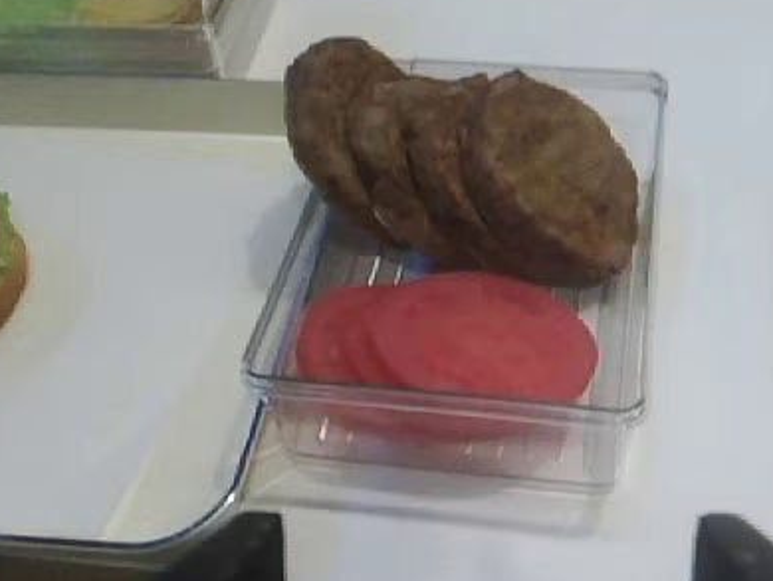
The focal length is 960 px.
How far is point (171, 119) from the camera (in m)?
0.47
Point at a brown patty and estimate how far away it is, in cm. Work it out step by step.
Pixel: (552, 181)
Edge pixels: (499, 77), (600, 280)
Size in the image = sqrt((600 - 499)**2 + (280 - 77)**2) = 227 px
Physical size ~ 9.1 cm
Depth = focal length * physical size / size in the image = 960 * 9.1 / 227 = 38.5 cm
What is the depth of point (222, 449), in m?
0.35
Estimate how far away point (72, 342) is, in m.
0.39
